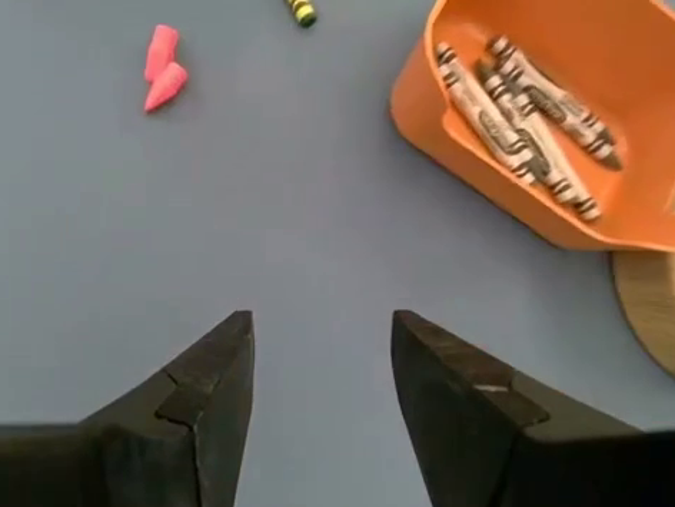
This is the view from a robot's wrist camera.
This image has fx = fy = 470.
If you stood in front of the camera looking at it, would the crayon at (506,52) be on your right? No
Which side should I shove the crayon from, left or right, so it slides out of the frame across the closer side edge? Left
